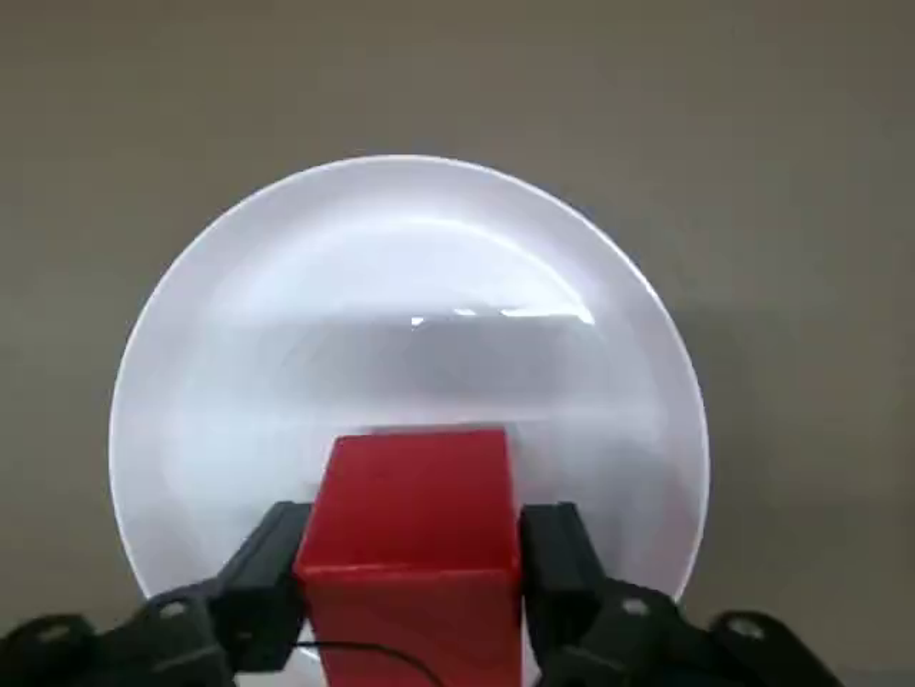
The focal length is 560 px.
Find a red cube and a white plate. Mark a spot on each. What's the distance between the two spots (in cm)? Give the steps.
Red cube: pixel (415, 531), depth: about 12.2 cm
White plate: pixel (415, 274), depth: about 17.6 cm
Gap in the image plane: about 6.4 cm
Depth gap = 17.6 - 12.2 = 5.4 cm
Straight-line distance = sqrt(gap in the image plane^2 + depth gap^2) = sqrt(6.4^2 + 5.4^2) = 8.4 cm
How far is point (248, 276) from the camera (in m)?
0.180
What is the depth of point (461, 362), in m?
0.176
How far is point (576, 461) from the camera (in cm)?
17.2
